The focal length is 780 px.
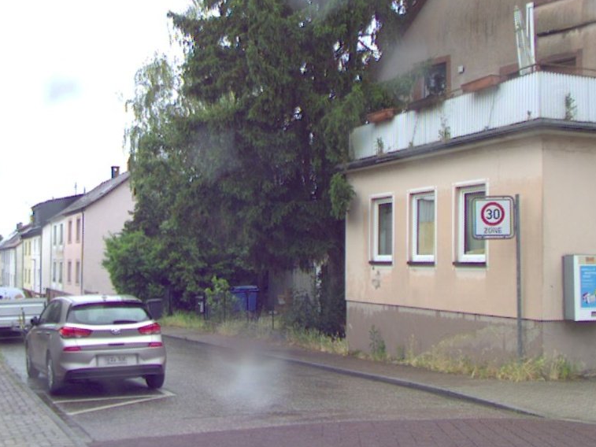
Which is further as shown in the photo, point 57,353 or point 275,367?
point 275,367

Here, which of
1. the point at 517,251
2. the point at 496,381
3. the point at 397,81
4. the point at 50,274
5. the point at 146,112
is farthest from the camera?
the point at 50,274

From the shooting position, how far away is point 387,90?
19800mm

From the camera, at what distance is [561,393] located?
1181cm

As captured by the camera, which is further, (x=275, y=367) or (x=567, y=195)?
(x=275, y=367)

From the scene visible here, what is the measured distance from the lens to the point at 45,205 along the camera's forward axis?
232ft

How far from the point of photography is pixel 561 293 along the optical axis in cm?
1362

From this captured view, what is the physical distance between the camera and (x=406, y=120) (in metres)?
17.1

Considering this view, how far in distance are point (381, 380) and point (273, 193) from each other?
757cm

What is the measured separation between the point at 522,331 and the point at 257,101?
27.0 ft

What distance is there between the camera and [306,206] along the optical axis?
66.6 ft

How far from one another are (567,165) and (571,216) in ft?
2.68

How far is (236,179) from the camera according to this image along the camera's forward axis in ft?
65.3

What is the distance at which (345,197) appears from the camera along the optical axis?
58.6 feet

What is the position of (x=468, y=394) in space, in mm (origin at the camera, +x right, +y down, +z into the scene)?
(2452, 2449, 12203)

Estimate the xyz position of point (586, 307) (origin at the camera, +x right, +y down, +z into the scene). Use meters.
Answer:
(4.46, 1.29, 13.42)

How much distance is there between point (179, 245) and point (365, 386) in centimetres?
2245

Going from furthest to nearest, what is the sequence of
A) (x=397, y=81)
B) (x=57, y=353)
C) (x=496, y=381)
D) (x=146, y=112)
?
(x=146, y=112)
(x=397, y=81)
(x=496, y=381)
(x=57, y=353)

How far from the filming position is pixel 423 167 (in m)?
16.4

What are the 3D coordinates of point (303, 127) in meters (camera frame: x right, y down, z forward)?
(0.08, -2.28, 19.90)

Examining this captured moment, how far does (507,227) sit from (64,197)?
63.0 metres

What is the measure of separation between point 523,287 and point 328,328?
816cm
